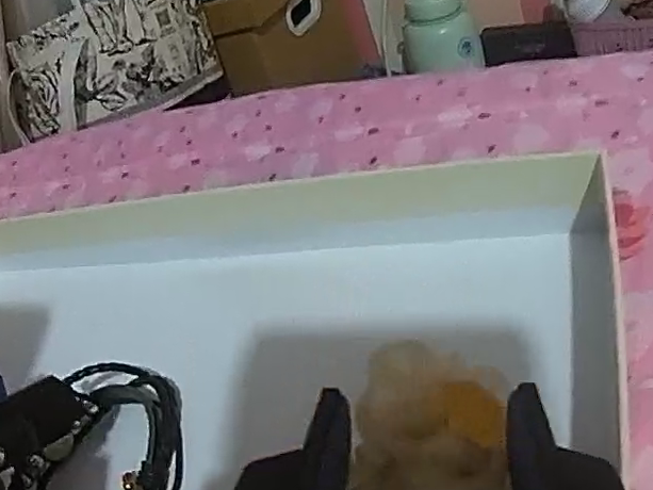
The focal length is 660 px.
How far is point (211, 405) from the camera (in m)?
0.209
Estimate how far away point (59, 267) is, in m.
0.293
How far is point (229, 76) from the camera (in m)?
0.781
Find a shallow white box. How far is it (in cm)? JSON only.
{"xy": [264, 298], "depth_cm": 24.1}
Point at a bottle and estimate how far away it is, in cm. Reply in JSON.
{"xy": [442, 39], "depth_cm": 92.2}
